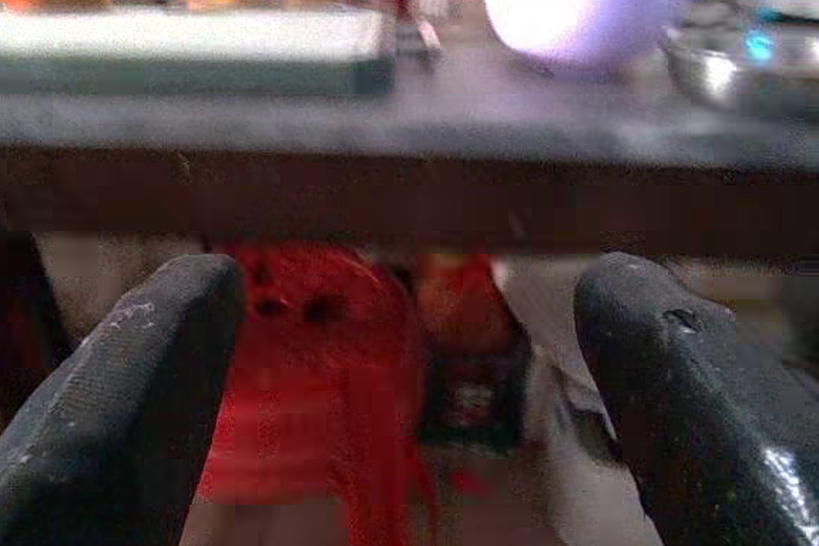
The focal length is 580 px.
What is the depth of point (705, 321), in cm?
7.3
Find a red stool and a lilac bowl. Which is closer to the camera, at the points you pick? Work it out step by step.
Red stool: at (319, 409), depth ≈ 50.5 cm
Lilac bowl: at (576, 12), depth ≈ 35.3 cm
Comparison: 35.3 < 50.5
Answer: lilac bowl
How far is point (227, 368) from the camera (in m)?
0.092
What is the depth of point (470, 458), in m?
1.020
